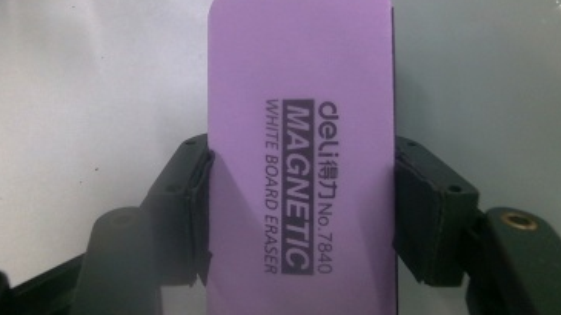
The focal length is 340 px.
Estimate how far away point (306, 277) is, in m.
0.078
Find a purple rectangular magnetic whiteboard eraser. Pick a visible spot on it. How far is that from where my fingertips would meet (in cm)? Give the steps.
Where the fingertips would meet: pixel (293, 157), depth: about 11.2 cm
Purple rectangular magnetic whiteboard eraser: pixel (302, 269), depth: about 7.9 cm
Forward = object depth - fingertip depth = 7.9 - 11.2 = -3.3 cm
Right of the fingertips: about -0.1 cm
Down from the fingertips: about 2.4 cm
Distance = sqrt(forward^2 + right^2 + down^2) = sqrt((-3.3)^2 + (-0.1)^2 + 2.4^2) = 4.1 cm
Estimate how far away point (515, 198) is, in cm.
9.0
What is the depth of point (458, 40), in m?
0.101
